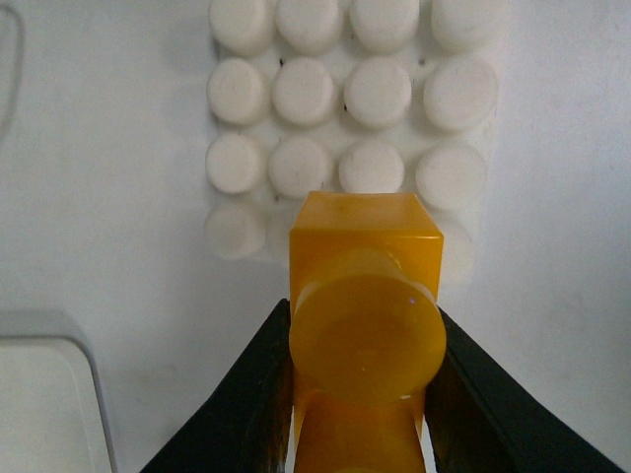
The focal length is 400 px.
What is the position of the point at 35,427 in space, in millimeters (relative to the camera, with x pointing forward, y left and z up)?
(256, 183, -121)

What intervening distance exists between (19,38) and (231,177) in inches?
6.32

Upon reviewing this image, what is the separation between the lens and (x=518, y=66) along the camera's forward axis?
0.534ft

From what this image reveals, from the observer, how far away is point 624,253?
0.546 ft

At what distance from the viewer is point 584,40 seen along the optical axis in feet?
0.51

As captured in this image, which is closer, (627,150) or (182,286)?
(627,150)

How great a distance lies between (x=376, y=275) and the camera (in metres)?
0.07

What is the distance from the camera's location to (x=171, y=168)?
210 mm

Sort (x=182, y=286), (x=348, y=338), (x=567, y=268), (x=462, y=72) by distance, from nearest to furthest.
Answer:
(x=348, y=338) < (x=462, y=72) < (x=567, y=268) < (x=182, y=286)

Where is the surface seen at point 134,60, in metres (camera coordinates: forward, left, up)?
(0.204, 0.094, 0.095)

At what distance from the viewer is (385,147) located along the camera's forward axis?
0.16 m

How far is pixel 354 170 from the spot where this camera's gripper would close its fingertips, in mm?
75

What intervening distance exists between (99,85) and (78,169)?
49mm

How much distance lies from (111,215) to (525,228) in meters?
0.22

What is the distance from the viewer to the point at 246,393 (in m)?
0.07

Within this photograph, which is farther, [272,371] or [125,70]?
[125,70]

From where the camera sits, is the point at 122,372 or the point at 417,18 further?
the point at 122,372

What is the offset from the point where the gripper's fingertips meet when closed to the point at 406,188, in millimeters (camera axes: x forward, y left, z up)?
(62, -28, 41)

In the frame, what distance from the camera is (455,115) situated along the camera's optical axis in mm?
145

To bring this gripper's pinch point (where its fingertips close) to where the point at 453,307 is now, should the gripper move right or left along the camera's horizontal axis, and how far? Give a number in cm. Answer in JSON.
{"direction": "right", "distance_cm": 5.5}

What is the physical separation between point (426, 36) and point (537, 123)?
6.0cm

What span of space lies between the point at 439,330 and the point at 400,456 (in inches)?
1.00

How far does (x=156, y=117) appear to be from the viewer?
207mm

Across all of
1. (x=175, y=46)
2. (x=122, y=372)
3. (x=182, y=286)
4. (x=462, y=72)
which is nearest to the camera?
(x=462, y=72)

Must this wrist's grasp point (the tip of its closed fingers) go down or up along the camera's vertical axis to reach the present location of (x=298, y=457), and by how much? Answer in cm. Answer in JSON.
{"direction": "down", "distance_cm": 2.4}

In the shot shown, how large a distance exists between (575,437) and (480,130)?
0.412 feet

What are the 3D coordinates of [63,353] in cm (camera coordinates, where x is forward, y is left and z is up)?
(23.7, 15.3, -6.8)
